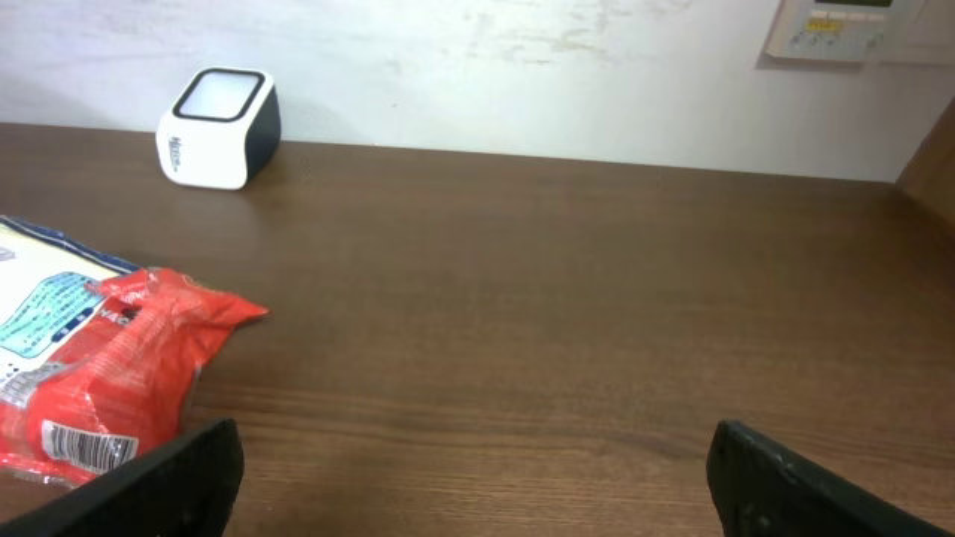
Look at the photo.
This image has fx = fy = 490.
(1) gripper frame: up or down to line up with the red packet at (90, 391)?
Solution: You'd move down.
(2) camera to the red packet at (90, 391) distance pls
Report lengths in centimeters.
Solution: I'd say 22.5 cm.
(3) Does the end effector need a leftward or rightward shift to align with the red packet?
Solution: Going by the photo, left.
